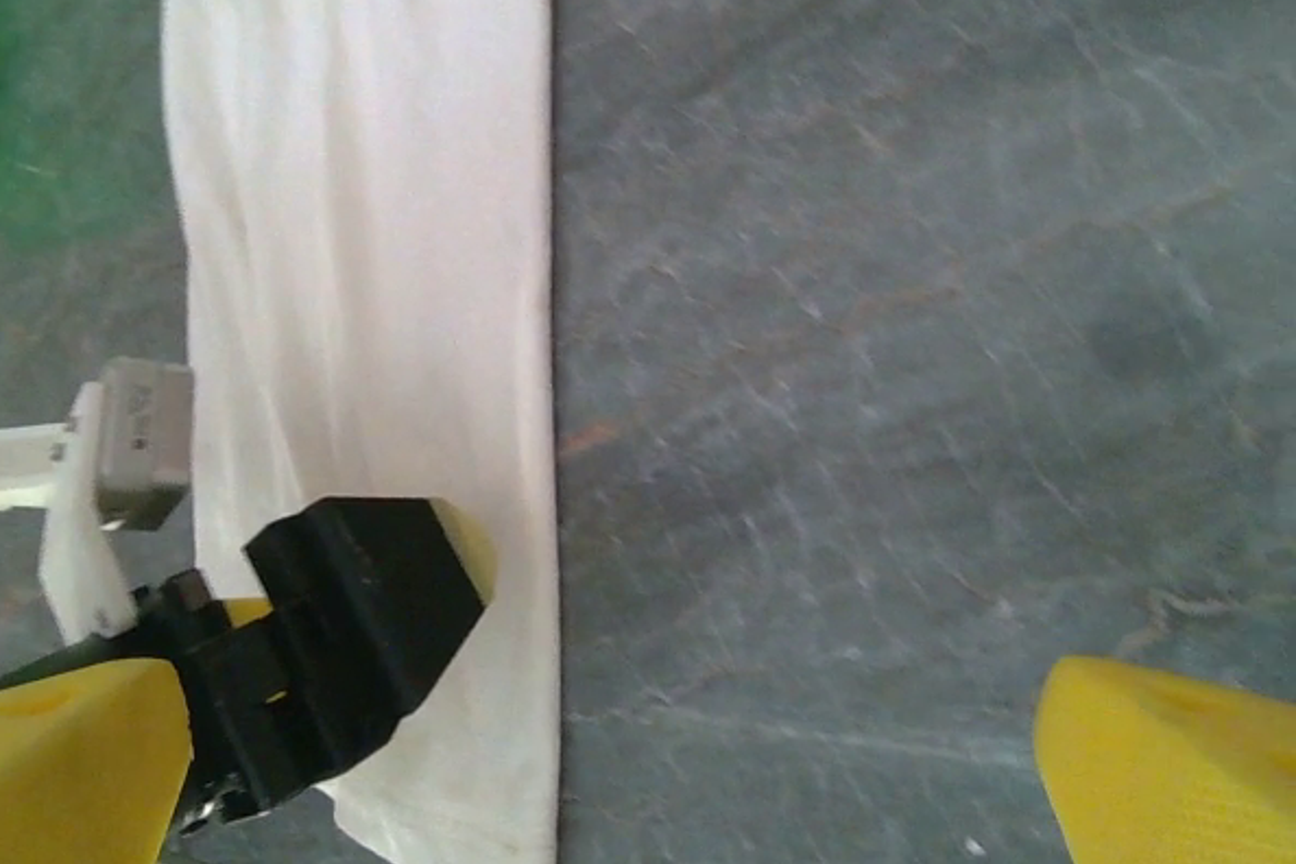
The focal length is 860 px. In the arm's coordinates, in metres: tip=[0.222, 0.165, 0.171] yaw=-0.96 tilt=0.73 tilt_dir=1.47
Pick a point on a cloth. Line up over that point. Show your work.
Cloth: pixel (358, 33)
Where the gripper would land: (941, 509)
Gap right in the image ≈ -0.204 m
Gap up in the image ≈ 0.162 m
Image right, in the arm's axes = (cos(yaw), sin(yaw)) = (cos(-0.96), sin(-0.96)) = (0.574, -0.819)
Image up, in the arm's axes = (-sin(yaw), cos(yaw)) = (0.819, 0.574)
Move = gap right × image right + gap up × image up = -0.204 × (0.574, -0.819) + 0.162 × (0.819, 0.574) = (0.016, 0.260) m
New position = tip + move = (0.222, 0.165) + (0.016, 0.260) = (0.238, 0.425) m
Length of the move = √(0.016² + 0.260²) = 0.260 m
Lined up before the move (within 0.02 m)? 0.260 ≥ 0.02, so no
